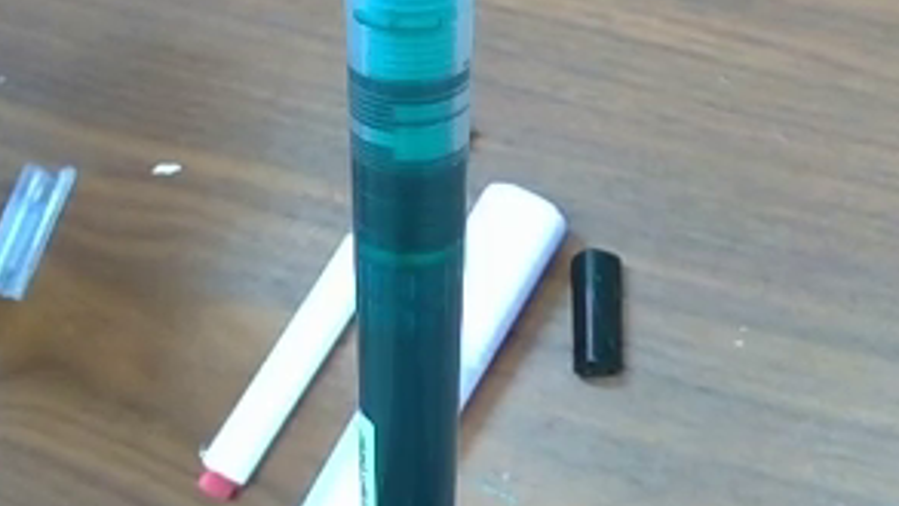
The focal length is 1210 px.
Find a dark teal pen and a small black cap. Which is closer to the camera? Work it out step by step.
Dark teal pen: at (400, 127), depth ≈ 9.4 cm
Small black cap: at (593, 314), depth ≈ 29.9 cm
Comparison: 9.4 < 29.9
Closer: dark teal pen
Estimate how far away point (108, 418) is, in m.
0.344
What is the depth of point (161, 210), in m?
0.356
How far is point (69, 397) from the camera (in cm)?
35.0
